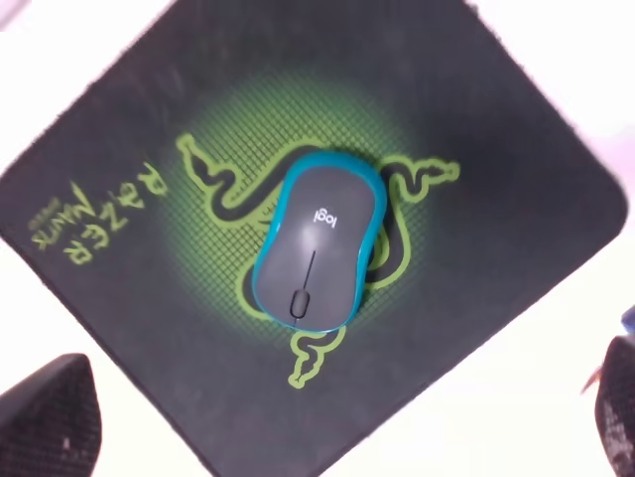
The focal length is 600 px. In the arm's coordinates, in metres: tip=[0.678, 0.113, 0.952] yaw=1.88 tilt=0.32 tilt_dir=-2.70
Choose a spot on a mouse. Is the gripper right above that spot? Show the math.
Mouse: pixel (312, 260)
Going straight down, the gripper lands at: (344, 270)
Gap right in the image ≈ -0.016 m
Gap up in the image ≈ 0.005 m
Image right, in the arm's axes = (cos(yaw), sin(yaw)) = (cos(1.88), sin(1.88)) = (-0.304, 0.953)
Image up, in the arm's axes = (-sin(yaw), cos(yaw)) = (-0.953, -0.304)
Move = gap right × image right + gap up × image up = -0.016 × (-0.304, 0.953) + 0.005 × (-0.953, -0.304) = (0.000, -0.017) m
Goal = tip + move = (0.678, 0.113) + (0.000, -0.017) = (0.678, 0.096) m
Distance to move = √(0.000² + (-0.017)²) = 0.017 m
Lined up (within 0.02 m)? 0.017 < 0.02, so yes
